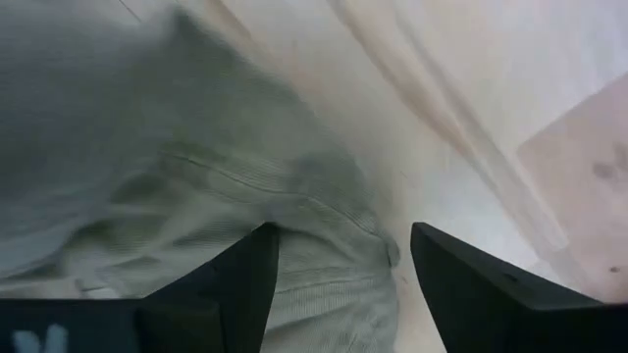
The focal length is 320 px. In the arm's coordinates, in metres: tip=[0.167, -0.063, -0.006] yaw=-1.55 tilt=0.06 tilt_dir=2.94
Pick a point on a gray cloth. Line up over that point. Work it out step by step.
Gray cloth: at (293, 256)
Spot straight below the gripper: (344, 219)
Error right in the image ≈ -0.018 m
Error up in the image ≈ -0.015 m
Image right, in the arm's axes = (cos(yaw), sin(yaw)) = (cos(-1.55), sin(-1.55)) = (0.021, -1.000)
Image up, in the arm's axes = (-sin(yaw), cos(yaw)) = (1.000, 0.021)
Move = error right * image right + error up * image up = -0.018 * (0.021, -1.000) + (-0.015) * (1.000, 0.021) = (-0.015, 0.018) m
Goal = tip + move = (0.167, -0.063) + (-0.015, 0.018) = (0.152, -0.045) m
Length of the move = sqrt((-0.015)^2 + 0.018^2) = 0.023 m
Lined up before moving (within 0.02 m)? 0.023 >= 0.02, so no
